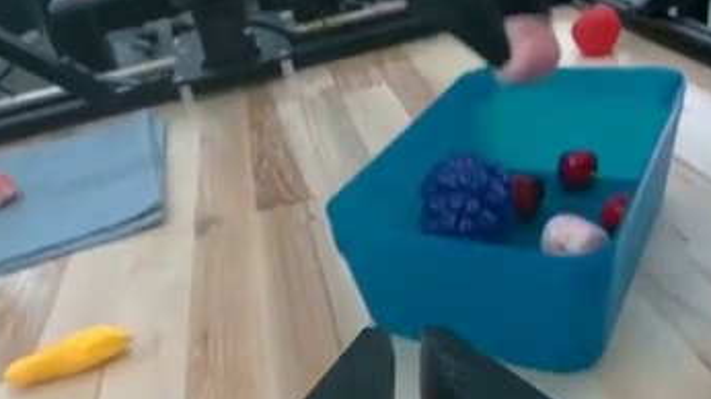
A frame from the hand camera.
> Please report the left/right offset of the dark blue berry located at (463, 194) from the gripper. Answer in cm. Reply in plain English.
Lining my fingers up with the dark blue berry located at (463, 194) takes a sideways move of 5.2 cm right.
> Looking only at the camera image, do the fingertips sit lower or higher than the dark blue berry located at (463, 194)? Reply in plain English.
In the camera image, the fingertips appear lower than the dark blue berry located at (463, 194).
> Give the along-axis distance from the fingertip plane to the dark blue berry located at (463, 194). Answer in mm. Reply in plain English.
The gripper's remaining advance to be level with the dark blue berry located at (463, 194) is 236 mm.
